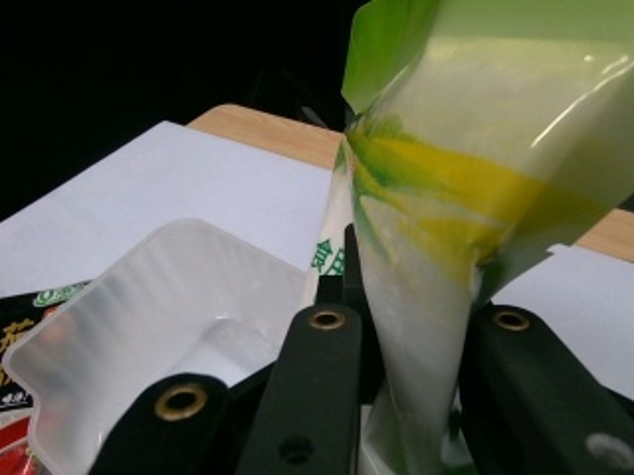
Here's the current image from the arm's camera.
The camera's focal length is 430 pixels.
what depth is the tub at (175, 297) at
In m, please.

approximately 0.301 m

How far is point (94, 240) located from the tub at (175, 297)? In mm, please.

approximately 180 mm

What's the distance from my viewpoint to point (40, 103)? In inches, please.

approximately 39.8 in

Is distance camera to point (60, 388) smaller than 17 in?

yes

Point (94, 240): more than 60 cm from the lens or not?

no

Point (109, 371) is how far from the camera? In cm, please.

approximately 28.2 cm

